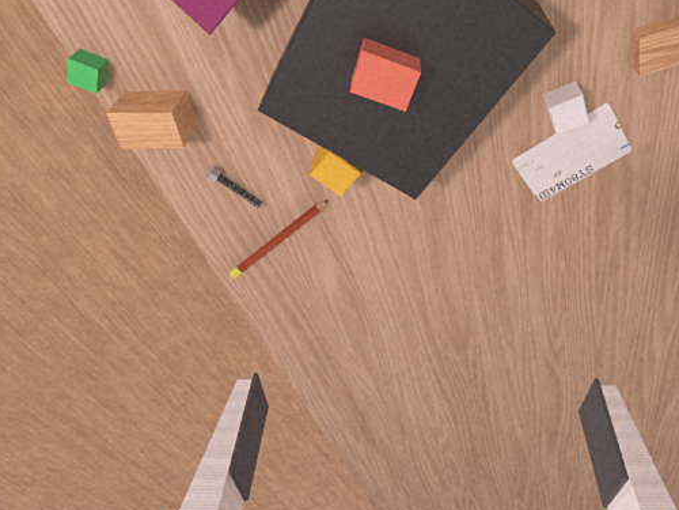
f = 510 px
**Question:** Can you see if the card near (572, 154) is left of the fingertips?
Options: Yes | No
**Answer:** No

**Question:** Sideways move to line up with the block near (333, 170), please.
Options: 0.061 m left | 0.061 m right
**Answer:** 0.061 m left

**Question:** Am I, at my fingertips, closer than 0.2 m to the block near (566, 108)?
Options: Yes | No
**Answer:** No

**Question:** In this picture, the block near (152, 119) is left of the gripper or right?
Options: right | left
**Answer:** left

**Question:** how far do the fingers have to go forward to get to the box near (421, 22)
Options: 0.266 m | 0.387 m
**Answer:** 0.266 m

